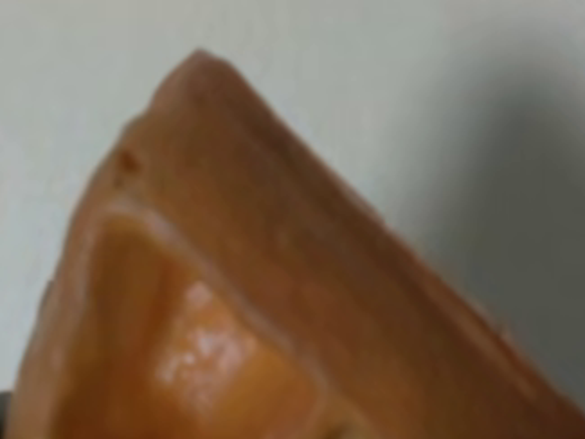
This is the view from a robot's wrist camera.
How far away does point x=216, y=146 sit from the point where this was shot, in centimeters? Point x=216, y=146 sits about 8.9 cm away.
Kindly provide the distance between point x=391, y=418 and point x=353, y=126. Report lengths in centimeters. Close to 13.3 cm.
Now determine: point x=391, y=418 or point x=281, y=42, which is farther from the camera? Point x=281, y=42 is further away.
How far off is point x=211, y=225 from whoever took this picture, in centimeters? Its depth is about 8.5 cm.
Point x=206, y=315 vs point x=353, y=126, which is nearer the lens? I'd say point x=206, y=315.
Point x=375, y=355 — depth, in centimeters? Maybe 8.4 cm.
